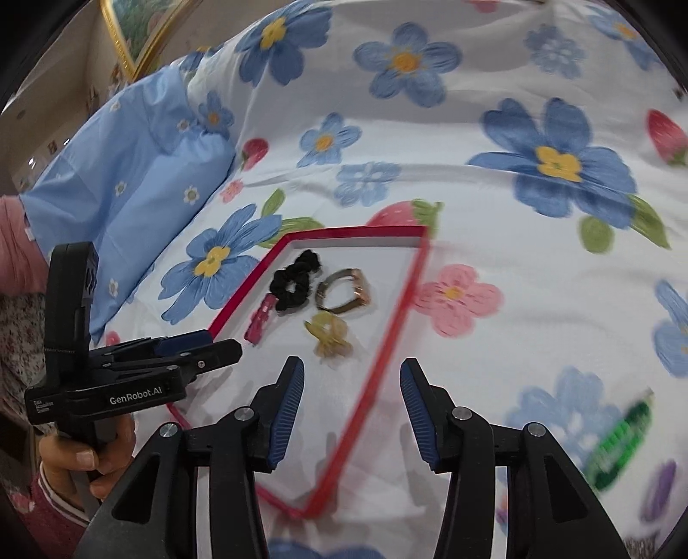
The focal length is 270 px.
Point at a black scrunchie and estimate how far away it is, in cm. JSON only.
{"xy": [295, 282], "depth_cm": 29.8}
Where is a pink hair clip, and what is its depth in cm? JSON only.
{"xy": [258, 323], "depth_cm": 27.4}
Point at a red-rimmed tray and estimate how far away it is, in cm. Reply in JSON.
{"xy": [400, 310], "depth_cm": 21.4}
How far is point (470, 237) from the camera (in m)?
0.258
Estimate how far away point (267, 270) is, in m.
0.348
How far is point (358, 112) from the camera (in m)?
0.407
